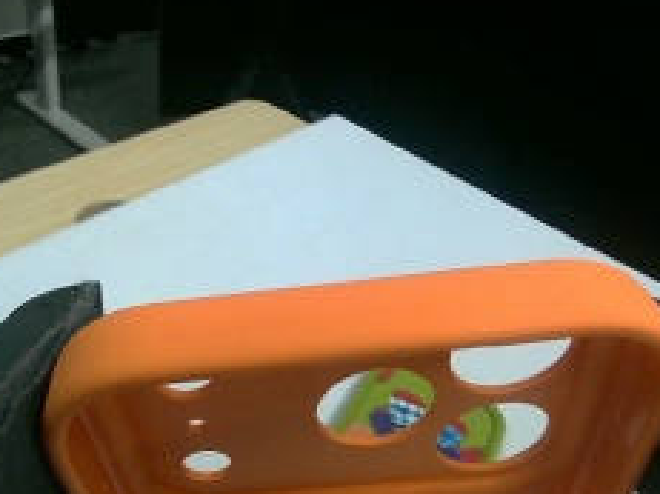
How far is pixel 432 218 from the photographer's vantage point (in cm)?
48.6

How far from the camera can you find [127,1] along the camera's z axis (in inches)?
90.60

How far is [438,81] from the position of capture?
1.124m

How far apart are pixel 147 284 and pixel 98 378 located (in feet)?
1.022

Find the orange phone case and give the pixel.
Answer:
[370, 438]

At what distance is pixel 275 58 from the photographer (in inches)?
63.58

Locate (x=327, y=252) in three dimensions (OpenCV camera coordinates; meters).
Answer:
(-0.003, 0.004, 0.425)

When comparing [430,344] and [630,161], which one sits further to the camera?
[630,161]

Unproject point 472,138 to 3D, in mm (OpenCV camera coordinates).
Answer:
(241, -183, 1086)

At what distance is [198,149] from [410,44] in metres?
0.736

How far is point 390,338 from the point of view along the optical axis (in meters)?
0.066

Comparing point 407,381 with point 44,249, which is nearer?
point 407,381

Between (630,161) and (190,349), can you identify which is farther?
(630,161)

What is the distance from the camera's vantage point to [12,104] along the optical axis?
1.816m

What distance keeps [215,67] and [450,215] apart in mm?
1280

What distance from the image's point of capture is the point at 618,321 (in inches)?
2.68

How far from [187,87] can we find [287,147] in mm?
1202

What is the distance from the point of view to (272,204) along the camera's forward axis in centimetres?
45.8
